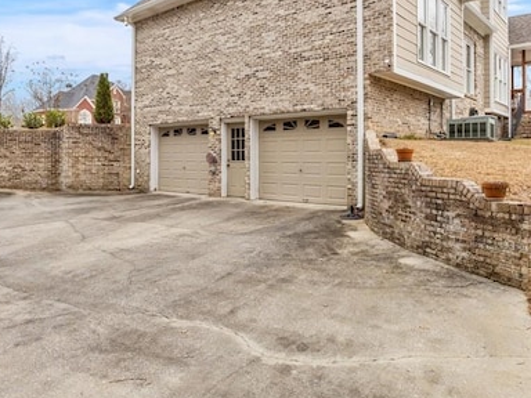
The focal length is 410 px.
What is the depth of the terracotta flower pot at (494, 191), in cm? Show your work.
Endpoints: (480, 187), (509, 187)
Physical size ~ 33.6 cm
Size in the image = 509 - 480 = 29 px
Distance from the camera = focal length * physical size / size in the image = 410 * 33.6 / 29 = 475.0 cm
